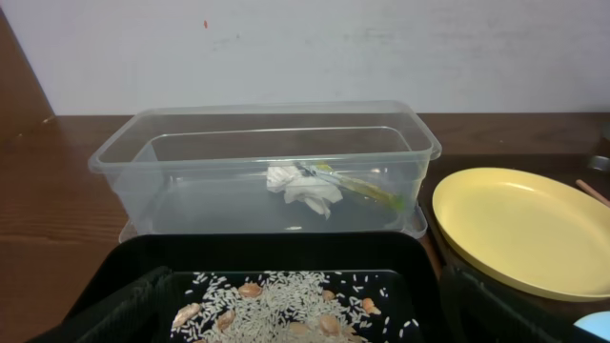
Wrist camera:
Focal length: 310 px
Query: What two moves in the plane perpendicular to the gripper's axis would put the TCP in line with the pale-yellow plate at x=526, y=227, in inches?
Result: right 9.2 / down 4.9
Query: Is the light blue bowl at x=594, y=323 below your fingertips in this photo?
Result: yes
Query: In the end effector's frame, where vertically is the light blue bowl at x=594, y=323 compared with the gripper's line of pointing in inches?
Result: down 3.8
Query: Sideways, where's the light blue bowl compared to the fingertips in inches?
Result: right 7.1
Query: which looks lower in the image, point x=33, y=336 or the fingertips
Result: point x=33, y=336
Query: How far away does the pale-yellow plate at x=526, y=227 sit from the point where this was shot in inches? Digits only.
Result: 12.9
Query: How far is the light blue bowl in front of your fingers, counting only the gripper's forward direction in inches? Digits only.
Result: 2.4
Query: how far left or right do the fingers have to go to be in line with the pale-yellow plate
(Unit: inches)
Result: right 9.2
